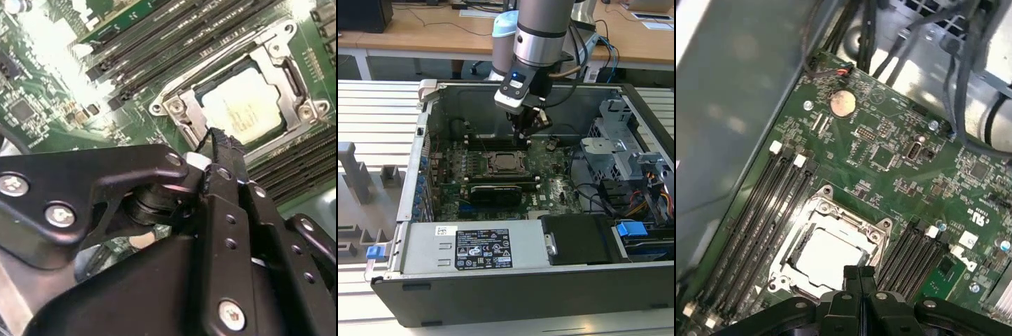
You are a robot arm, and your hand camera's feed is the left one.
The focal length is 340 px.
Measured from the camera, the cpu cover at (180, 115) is 0.217m away.
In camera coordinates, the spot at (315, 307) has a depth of 0.070m.
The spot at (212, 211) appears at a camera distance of 0.092m.
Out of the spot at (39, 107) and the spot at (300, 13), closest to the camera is the spot at (300, 13).
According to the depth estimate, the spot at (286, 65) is 0.202m from the camera.
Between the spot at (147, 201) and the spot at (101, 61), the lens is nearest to the spot at (147, 201).
